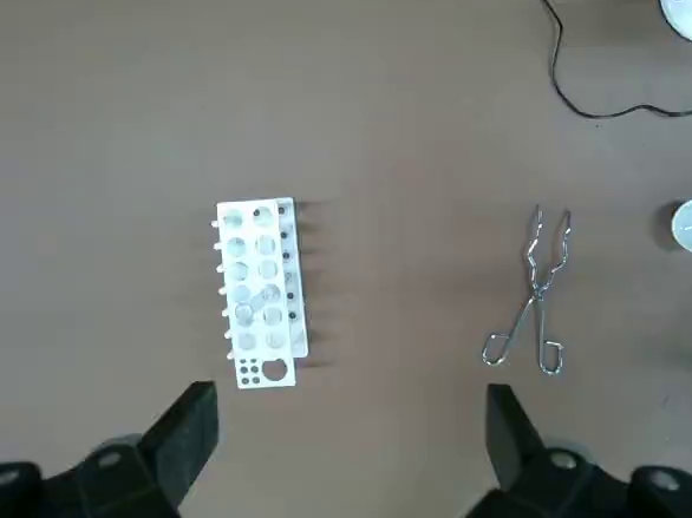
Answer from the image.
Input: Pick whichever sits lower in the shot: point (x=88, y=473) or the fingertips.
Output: Point (x=88, y=473).
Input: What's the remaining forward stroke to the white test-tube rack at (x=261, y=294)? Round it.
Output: 37 centimetres.
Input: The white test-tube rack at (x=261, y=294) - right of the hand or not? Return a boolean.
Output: False
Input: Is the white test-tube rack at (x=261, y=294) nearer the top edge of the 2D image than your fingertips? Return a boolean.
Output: True.
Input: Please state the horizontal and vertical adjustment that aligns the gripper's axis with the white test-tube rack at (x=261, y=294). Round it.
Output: 14 centimetres to the left / 6 centimetres down.
